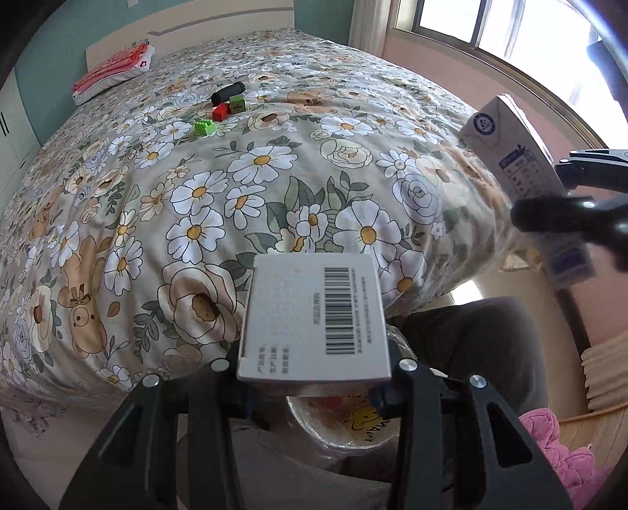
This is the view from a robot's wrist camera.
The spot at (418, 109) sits 45.5 centimeters from the camera.
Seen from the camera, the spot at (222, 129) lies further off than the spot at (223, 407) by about 28.0 centimeters.
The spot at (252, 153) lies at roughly 28.2 centimeters from the camera.
